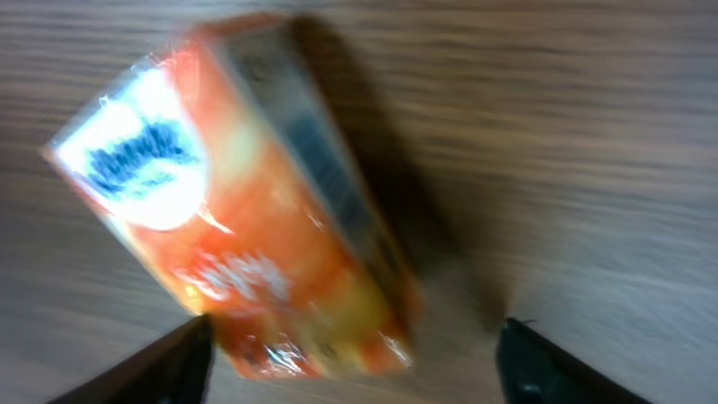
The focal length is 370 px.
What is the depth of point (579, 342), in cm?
9.3
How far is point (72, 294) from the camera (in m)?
0.14
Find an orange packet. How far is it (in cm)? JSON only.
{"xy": [205, 162], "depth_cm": 6.3}
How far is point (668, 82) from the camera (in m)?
0.06
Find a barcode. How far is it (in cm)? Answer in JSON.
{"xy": [307, 141], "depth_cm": 6.7}
